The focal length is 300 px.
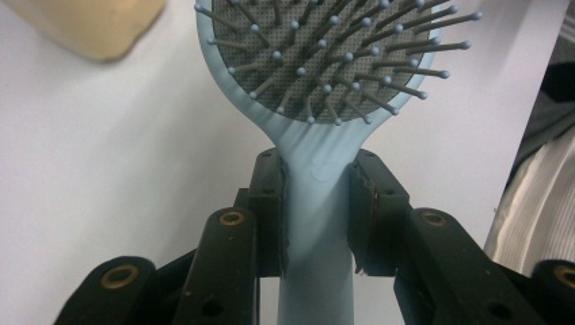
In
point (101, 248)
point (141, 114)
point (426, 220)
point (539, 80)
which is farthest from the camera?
point (539, 80)

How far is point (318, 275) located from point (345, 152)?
3.6 centimetres

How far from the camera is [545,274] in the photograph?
2.26 inches

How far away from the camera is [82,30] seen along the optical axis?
0.598ft

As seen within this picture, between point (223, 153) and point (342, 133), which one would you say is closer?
point (342, 133)

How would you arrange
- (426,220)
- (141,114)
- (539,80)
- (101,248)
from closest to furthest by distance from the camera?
1. (426,220)
2. (101,248)
3. (141,114)
4. (539,80)

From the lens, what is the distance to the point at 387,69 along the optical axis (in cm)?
7.8

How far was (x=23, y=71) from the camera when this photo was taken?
8.57 inches

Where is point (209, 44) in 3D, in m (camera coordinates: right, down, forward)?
(-0.020, -0.031, 0.076)

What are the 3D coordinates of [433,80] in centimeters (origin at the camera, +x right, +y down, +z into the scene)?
(11.7, -6.6, 23.6)

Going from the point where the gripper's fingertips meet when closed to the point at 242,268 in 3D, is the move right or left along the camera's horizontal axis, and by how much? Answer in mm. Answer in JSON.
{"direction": "left", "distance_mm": 19}

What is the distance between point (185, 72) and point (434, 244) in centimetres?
21.5

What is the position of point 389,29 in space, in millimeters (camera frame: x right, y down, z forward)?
(27, -36, 78)

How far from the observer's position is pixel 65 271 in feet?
0.609

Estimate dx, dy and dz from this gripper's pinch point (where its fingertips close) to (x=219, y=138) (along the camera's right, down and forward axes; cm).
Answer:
(-6.0, -1.9, 10.2)

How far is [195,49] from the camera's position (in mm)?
231

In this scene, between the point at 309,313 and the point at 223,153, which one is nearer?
the point at 309,313

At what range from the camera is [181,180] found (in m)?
0.204

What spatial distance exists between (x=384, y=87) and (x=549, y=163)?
234 millimetres

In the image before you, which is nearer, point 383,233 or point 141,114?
point 383,233

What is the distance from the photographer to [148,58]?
226 millimetres

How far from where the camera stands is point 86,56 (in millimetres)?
210

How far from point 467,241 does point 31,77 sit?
287 mm

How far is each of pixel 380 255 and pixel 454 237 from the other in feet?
0.063

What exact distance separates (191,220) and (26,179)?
0.380ft

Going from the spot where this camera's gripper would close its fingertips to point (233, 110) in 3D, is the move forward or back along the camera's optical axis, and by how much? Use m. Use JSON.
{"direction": "forward", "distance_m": 0.108}

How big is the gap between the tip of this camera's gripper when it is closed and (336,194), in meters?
0.027
